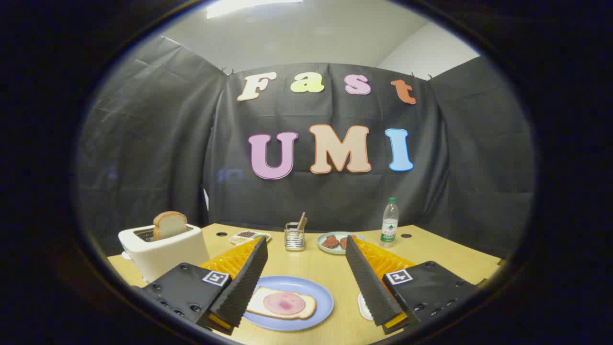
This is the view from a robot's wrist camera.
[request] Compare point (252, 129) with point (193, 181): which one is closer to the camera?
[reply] Point (193, 181)
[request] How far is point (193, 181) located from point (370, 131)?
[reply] 116.9 centimeters
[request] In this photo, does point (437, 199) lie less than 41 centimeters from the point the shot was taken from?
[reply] No
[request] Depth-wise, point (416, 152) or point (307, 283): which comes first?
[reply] Point (307, 283)
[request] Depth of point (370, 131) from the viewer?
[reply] 90.8 centimeters
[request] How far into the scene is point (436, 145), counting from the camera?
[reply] 82.6 centimeters
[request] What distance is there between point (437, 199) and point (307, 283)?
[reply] 103.9 centimeters
